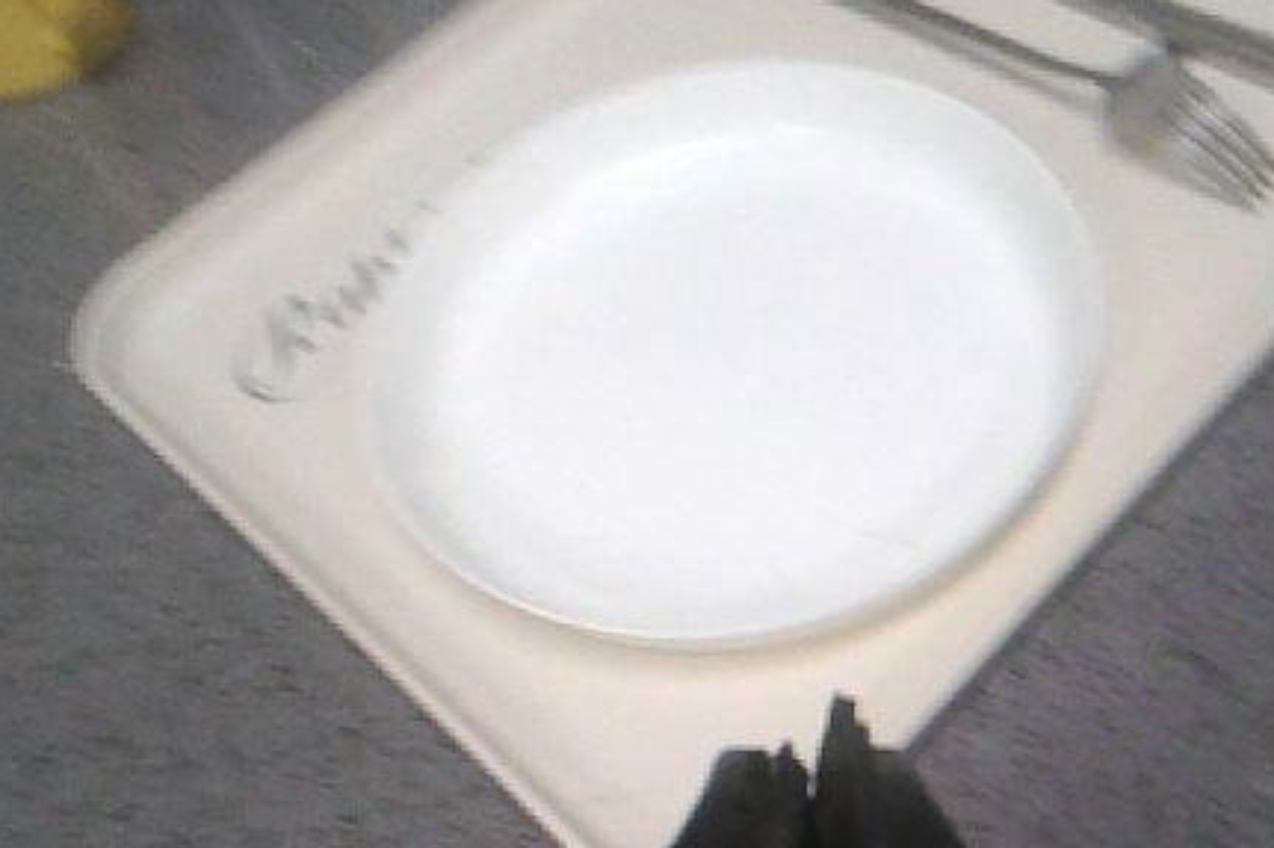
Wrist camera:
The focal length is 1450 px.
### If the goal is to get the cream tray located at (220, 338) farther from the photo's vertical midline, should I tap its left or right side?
Right

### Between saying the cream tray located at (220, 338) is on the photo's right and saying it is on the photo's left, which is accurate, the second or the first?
The second

